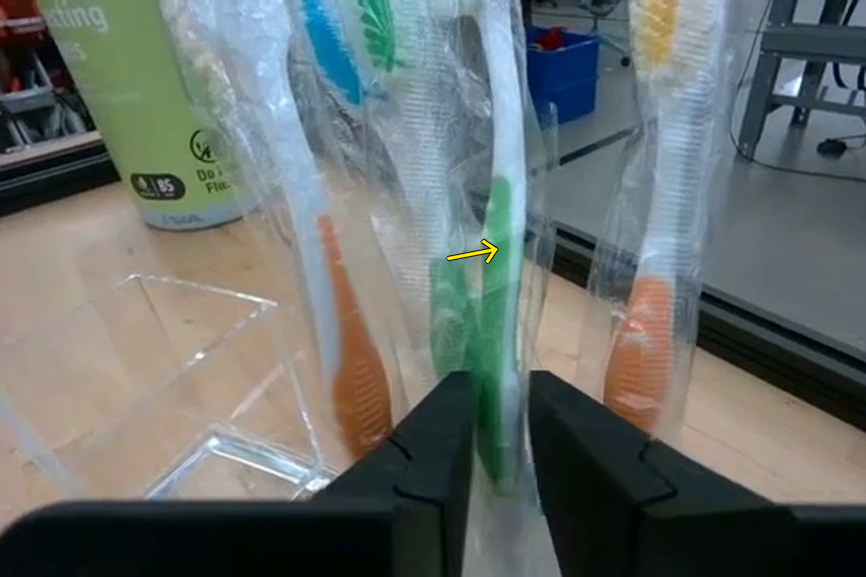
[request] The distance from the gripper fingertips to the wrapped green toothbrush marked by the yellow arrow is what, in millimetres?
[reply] 30 mm.
